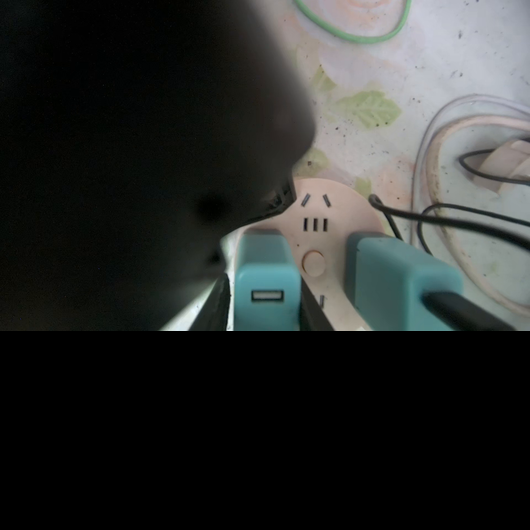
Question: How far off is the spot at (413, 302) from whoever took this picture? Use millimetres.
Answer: ~74 mm

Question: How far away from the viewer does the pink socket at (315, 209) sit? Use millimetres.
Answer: ~116 mm

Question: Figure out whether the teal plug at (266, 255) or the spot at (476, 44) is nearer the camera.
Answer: The teal plug at (266, 255)

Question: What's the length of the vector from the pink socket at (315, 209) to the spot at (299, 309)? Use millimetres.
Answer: ~57 mm

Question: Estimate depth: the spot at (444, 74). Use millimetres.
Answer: ~150 mm

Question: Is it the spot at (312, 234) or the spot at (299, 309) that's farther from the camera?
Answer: The spot at (312, 234)

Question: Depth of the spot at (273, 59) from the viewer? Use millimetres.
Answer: ~142 mm

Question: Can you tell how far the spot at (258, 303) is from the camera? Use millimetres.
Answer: ~70 mm

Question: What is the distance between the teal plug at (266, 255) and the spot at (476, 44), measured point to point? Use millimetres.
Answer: ~228 mm

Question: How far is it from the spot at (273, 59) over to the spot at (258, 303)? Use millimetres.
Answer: ~147 mm

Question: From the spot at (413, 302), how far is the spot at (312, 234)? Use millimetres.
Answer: ~52 mm

